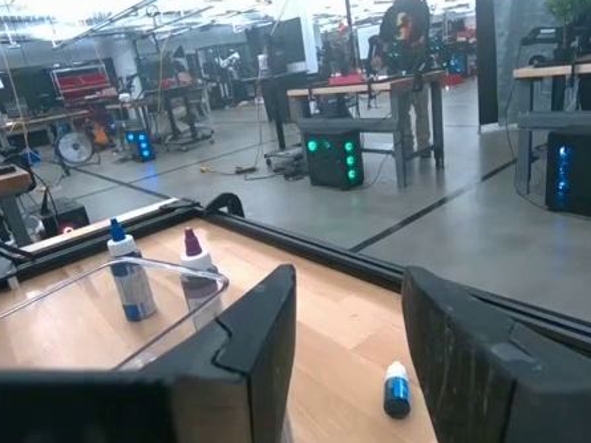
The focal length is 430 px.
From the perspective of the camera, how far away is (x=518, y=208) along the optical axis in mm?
2654

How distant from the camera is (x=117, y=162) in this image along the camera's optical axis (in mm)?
5443

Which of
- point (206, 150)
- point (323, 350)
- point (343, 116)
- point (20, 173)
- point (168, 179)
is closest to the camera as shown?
point (323, 350)

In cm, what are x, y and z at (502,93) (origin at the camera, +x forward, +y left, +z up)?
(442.1, -218.3, 135.1)

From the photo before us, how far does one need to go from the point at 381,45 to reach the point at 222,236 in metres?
3.121

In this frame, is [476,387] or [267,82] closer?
[476,387]

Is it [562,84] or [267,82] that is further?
[267,82]

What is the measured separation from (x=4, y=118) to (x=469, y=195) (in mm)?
4466

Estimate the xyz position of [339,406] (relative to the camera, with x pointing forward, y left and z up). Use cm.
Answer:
(31.9, -3.3, -13.9)

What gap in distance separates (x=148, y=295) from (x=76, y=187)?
4.814 meters

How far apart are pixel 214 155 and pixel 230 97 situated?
0.741m

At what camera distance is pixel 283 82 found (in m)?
4.059

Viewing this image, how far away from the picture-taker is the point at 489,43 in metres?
4.340

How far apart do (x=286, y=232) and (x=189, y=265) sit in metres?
0.250

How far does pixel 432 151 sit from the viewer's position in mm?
3610

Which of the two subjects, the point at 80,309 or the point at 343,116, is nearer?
the point at 80,309

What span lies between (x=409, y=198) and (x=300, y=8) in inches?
90.04

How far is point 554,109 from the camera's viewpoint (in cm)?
264.4

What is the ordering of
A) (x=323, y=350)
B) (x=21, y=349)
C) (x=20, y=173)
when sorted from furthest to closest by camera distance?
(x=20, y=173) → (x=21, y=349) → (x=323, y=350)

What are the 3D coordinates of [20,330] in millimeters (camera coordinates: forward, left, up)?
(514, 328, -131)

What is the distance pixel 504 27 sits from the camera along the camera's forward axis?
13.698ft

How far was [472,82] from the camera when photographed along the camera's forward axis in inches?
206.98

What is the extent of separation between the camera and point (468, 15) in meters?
4.749
